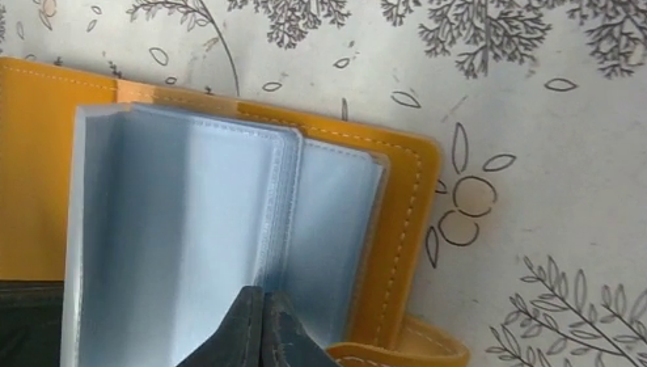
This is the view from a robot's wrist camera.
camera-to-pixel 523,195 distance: 5in
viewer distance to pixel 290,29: 6in
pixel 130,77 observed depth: 7in
